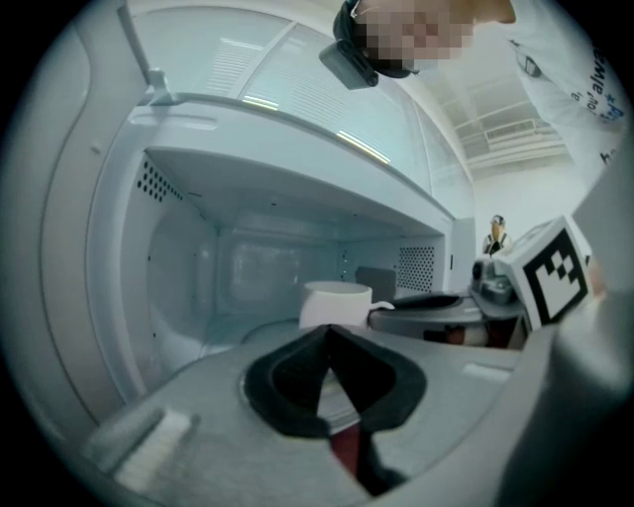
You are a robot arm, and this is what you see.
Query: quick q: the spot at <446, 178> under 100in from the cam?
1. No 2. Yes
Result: 2. Yes
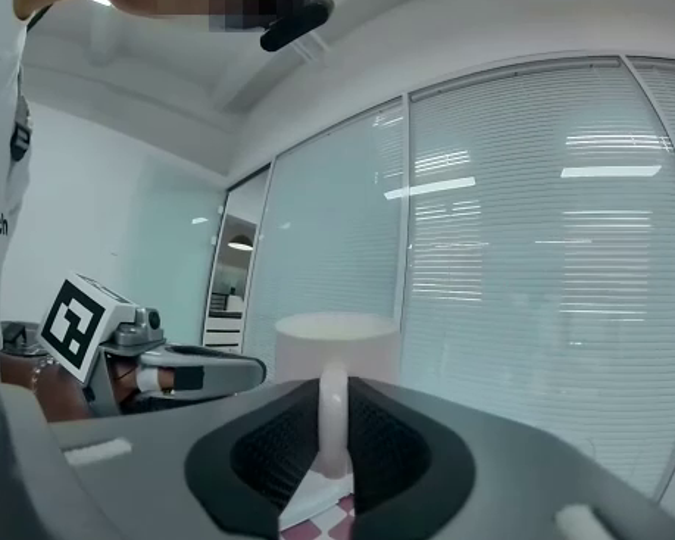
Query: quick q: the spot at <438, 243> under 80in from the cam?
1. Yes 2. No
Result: 1. Yes
